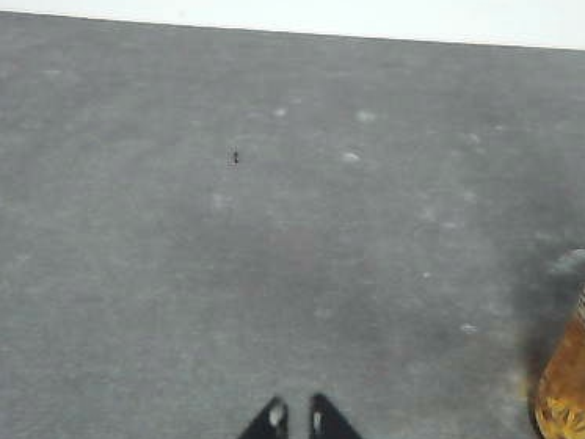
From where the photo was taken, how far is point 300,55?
0.647 m

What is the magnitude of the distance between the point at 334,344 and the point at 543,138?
0.288 metres

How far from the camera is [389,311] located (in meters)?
0.336

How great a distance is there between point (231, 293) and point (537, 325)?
146 millimetres

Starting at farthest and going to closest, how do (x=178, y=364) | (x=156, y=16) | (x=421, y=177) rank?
(x=156, y=16)
(x=421, y=177)
(x=178, y=364)

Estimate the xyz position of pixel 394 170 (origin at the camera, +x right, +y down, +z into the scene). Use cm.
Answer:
(6.6, -3.2, 46.3)

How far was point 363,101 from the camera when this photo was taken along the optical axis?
56.3 centimetres

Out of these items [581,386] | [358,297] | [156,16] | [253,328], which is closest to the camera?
[581,386]

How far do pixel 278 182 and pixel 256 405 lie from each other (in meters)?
0.186

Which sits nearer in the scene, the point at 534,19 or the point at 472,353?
the point at 472,353

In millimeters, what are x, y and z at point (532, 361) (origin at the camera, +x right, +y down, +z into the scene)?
(106, 63, 311)

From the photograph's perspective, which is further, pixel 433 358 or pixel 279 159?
pixel 279 159

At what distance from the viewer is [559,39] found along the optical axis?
70.2cm

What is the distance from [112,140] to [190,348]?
0.212 metres

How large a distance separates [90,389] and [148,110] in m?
0.280

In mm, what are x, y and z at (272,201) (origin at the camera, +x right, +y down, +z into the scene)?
(-12, -11, 418)

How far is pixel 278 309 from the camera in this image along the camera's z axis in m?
0.332

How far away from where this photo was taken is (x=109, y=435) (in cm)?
26.3

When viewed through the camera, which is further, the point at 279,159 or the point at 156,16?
the point at 156,16

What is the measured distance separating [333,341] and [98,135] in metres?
0.246

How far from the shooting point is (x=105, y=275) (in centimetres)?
34.6

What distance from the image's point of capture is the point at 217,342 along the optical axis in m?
0.310

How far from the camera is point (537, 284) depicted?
0.362 meters
